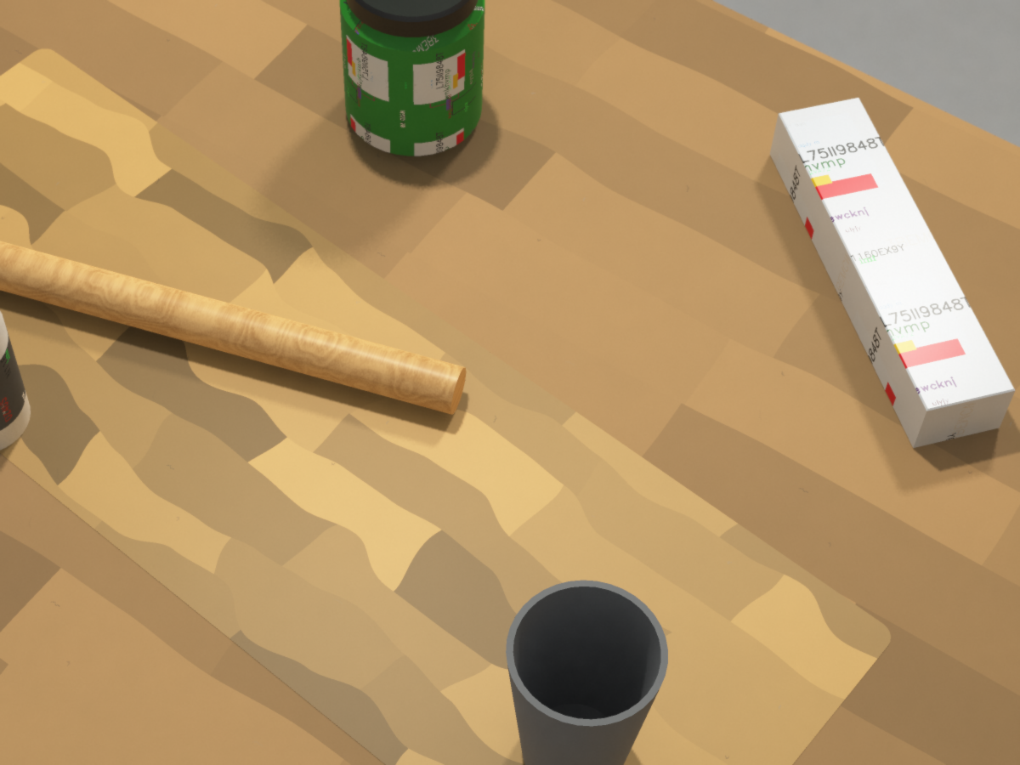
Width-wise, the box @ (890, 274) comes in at 6 centimeters.
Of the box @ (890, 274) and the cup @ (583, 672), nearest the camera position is the cup.
